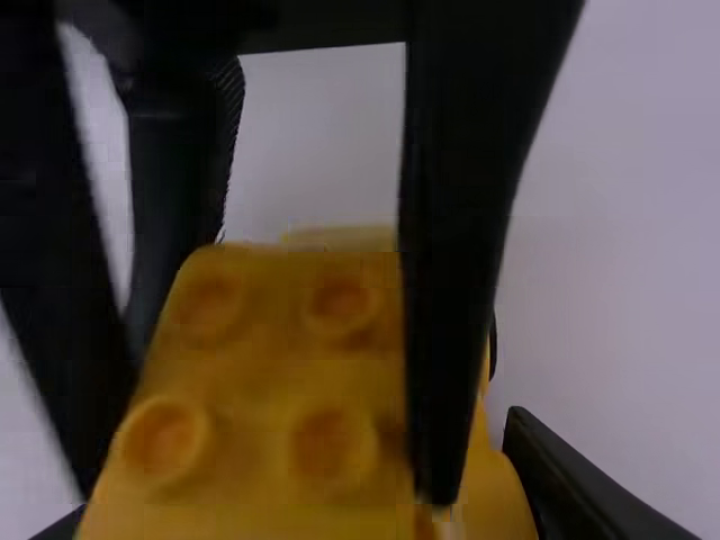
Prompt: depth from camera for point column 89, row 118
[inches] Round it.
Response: Point column 89, row 118 sits about 8 in away.

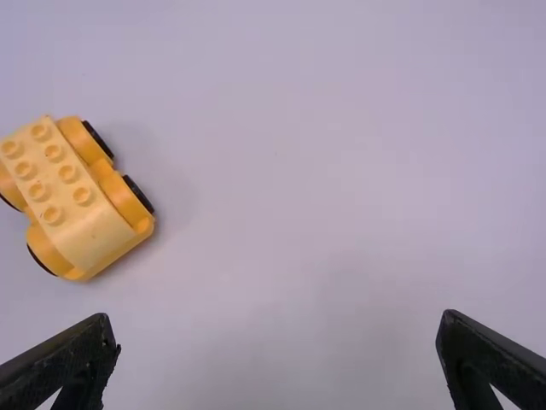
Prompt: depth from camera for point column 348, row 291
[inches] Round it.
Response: Point column 348, row 291 sits about 7 in away.

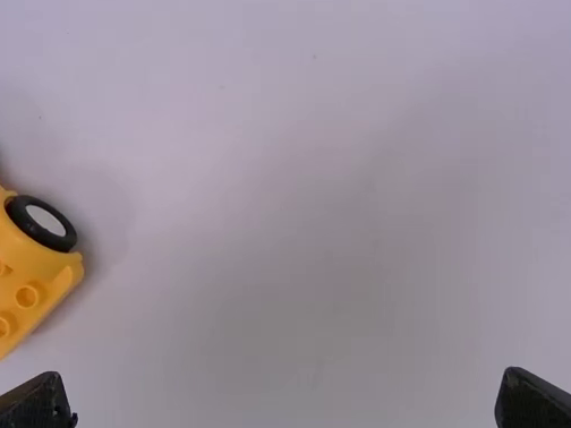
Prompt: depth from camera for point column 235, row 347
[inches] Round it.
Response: Point column 235, row 347 sits about 7 in away.

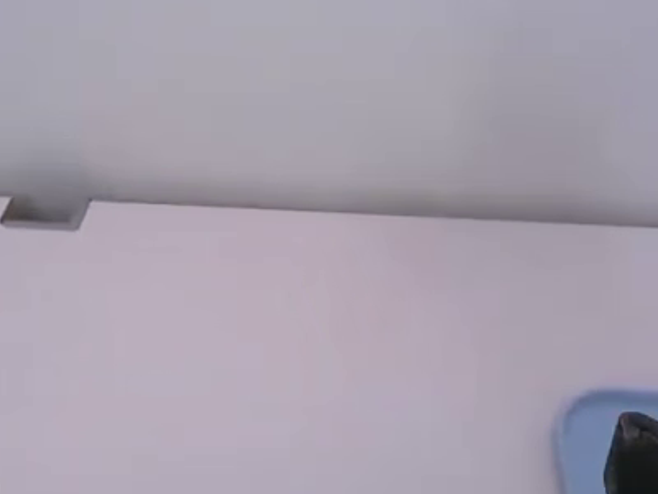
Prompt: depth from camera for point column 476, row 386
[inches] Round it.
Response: Point column 476, row 386 sits about 16 in away.

